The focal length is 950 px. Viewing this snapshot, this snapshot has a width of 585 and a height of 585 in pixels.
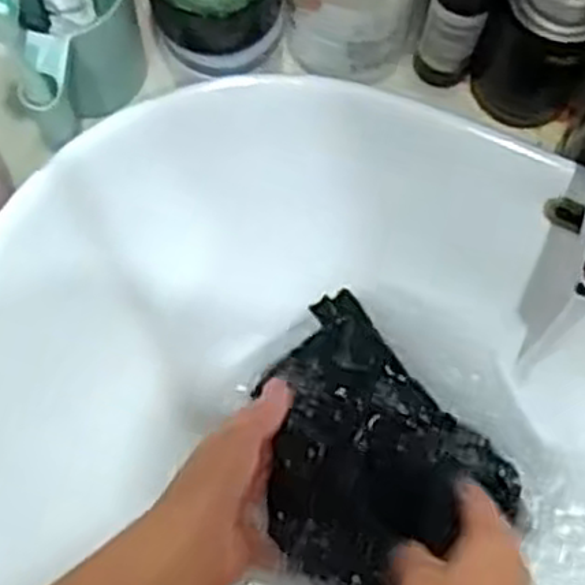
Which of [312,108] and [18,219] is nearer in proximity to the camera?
[18,219]

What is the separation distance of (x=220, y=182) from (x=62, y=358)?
14.6 cm

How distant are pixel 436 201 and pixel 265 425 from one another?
20.4 centimetres

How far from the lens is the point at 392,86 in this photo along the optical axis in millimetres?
629

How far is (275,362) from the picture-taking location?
629 millimetres

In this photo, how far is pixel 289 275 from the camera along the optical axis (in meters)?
0.626

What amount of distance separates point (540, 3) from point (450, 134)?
0.109 meters

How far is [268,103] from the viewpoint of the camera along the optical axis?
59.0 centimetres

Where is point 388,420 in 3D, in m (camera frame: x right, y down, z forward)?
(0.062, 0.082, 0.608)

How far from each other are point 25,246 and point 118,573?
20.6 cm

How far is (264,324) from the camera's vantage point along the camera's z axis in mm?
627

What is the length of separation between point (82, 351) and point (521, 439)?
28.8 centimetres

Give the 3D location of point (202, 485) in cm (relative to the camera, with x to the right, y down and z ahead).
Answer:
(-4.5, 9.7, 47.1)

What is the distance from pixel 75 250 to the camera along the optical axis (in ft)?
1.846

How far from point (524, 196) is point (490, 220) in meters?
0.026

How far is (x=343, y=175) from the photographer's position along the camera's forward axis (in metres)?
0.616

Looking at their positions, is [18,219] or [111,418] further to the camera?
[111,418]

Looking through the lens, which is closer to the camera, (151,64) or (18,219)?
(18,219)

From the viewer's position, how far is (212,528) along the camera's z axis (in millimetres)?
461

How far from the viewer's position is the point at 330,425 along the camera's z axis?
0.604 m

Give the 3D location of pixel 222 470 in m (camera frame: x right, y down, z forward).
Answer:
(-0.036, 0.090, 0.476)
